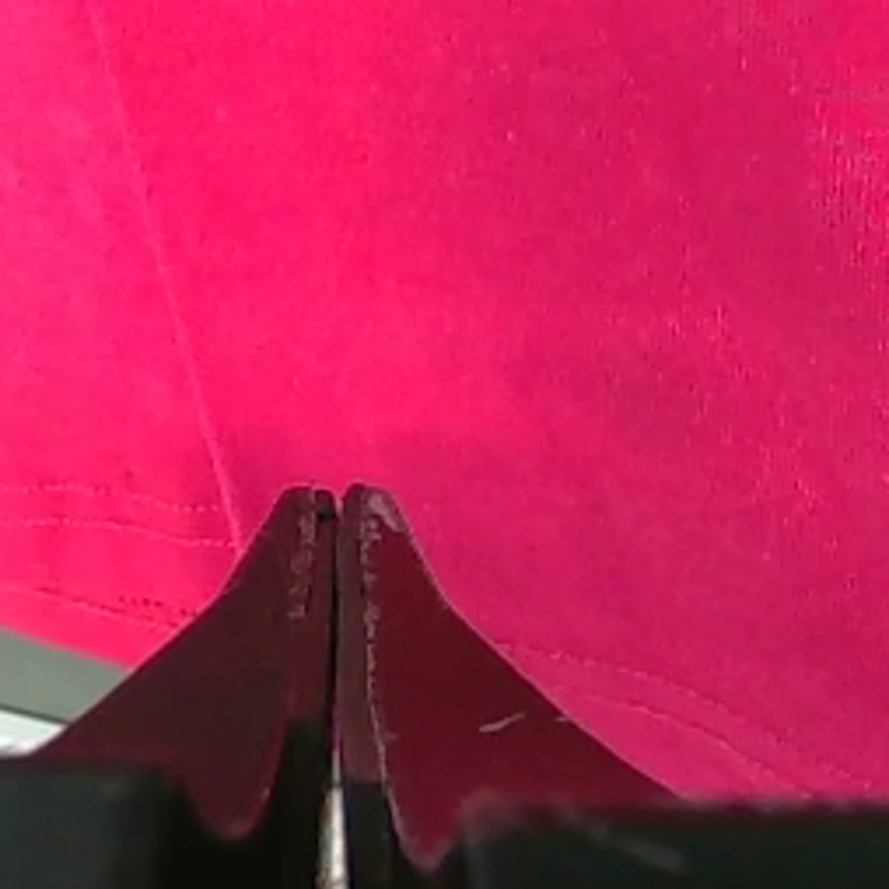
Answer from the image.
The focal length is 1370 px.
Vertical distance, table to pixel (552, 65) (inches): 0.0
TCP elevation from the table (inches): 1.4
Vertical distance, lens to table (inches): 5.3
